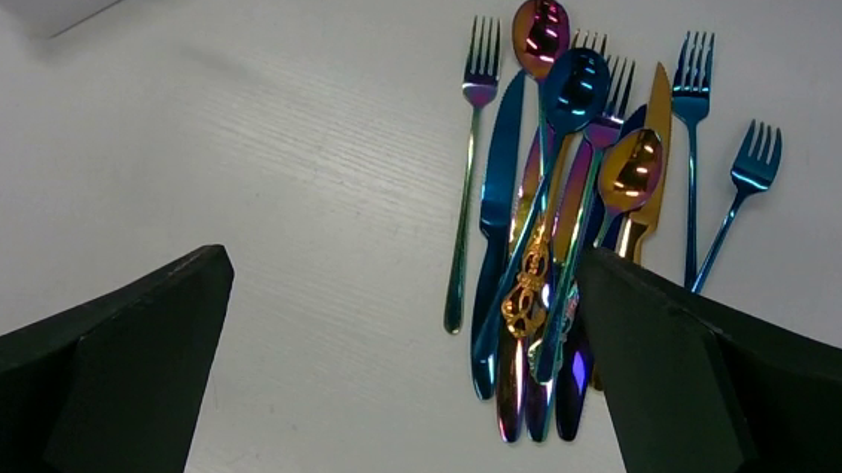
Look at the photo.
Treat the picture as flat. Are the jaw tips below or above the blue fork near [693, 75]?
below
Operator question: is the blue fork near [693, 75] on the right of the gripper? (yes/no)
yes
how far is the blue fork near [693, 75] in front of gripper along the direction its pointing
approximately 22.3 centimetres
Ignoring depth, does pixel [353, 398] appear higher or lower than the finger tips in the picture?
lower
